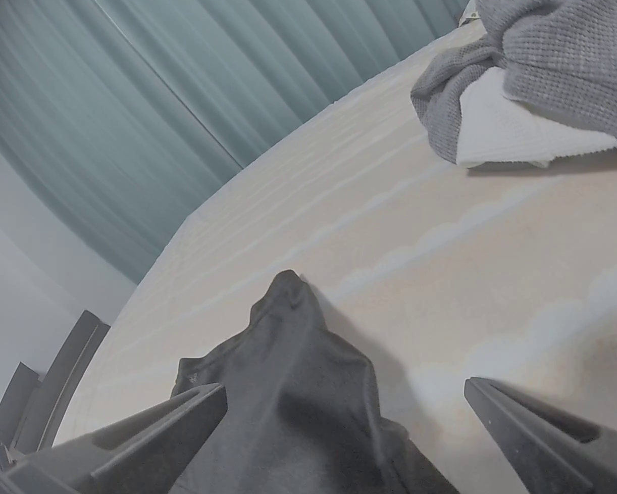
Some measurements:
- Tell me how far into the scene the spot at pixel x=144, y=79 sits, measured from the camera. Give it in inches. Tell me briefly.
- About 48.4 in.
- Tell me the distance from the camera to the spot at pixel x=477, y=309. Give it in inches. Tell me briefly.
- It's roughly 3.9 in from the lens.
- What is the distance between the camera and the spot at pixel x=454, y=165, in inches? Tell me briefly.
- The spot at pixel x=454, y=165 sits about 7.0 in away.
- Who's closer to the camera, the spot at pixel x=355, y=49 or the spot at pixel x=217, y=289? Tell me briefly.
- The spot at pixel x=217, y=289, it seems.
